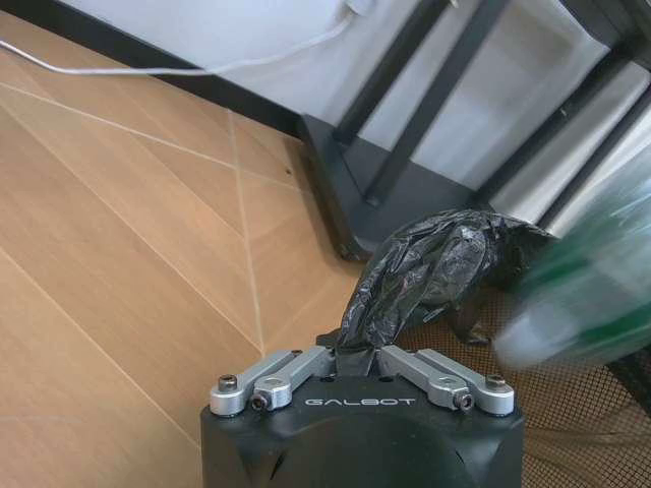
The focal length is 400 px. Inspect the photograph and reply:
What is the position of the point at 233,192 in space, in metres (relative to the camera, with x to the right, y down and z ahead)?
(-0.166, -0.103, 0.705)

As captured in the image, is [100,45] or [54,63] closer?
[54,63]

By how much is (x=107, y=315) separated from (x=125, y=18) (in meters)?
0.622

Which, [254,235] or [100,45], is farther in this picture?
[100,45]

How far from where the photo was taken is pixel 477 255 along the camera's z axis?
0.223 m

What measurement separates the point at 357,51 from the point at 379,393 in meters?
0.894

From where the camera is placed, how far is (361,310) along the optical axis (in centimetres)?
20.7

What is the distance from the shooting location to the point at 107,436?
0.350m

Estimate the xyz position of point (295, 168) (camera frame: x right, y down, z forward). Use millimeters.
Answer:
(-72, -186, 898)

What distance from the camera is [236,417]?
5.72 inches

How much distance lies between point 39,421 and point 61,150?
381mm

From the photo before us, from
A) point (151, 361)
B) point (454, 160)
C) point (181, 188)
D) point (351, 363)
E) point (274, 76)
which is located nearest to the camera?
point (351, 363)

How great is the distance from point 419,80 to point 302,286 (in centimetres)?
64.4

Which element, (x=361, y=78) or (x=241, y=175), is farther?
(x=361, y=78)

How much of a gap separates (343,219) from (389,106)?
18.37 inches

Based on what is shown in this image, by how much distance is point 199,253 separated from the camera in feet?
1.843

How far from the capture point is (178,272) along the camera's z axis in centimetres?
51.8

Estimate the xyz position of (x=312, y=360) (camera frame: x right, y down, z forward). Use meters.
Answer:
(-0.007, 0.050, 0.183)

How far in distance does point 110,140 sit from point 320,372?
597mm

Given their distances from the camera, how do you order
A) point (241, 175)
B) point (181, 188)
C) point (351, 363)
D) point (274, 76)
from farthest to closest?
point (274, 76) > point (241, 175) > point (181, 188) > point (351, 363)

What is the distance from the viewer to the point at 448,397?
5.47 inches

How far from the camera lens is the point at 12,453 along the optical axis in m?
0.309

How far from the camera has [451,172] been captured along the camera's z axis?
1.221 metres
